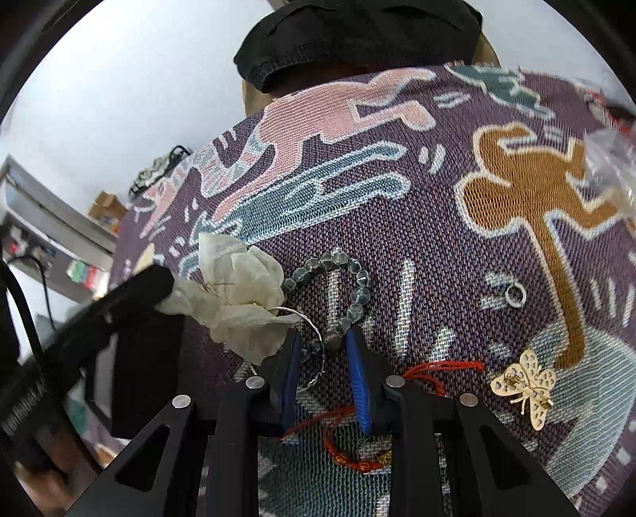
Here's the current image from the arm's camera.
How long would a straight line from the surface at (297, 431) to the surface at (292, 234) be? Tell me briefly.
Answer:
12.9cm or so.
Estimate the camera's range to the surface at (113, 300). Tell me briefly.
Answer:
7.7cm from the camera.
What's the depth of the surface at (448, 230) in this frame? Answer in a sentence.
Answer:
That's 12.8cm.
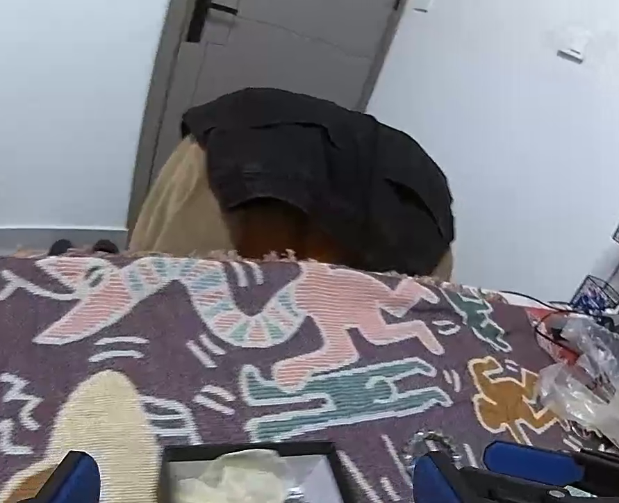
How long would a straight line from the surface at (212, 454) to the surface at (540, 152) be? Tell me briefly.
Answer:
119.0cm or so.
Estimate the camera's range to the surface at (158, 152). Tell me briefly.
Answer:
154.0cm from the camera.
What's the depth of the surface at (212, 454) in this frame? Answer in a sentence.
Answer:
That's 20.7cm.
